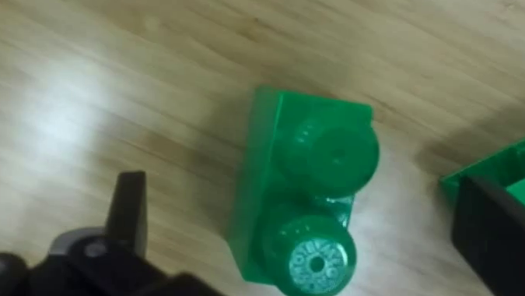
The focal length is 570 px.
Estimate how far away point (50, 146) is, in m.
0.210
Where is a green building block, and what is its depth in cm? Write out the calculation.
Pixel: (310, 161)
Endpoints: (284, 292), (322, 97)
Size in pixels = √((322 - 284)² + (292 - 97)²) = 199 px
Physical size ≈ 6.0 cm
Distance = focal length · physical size / size in pixels = 570 · 6.0 / 199 = 17.2 cm
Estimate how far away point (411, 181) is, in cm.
22.4
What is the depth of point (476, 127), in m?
0.223
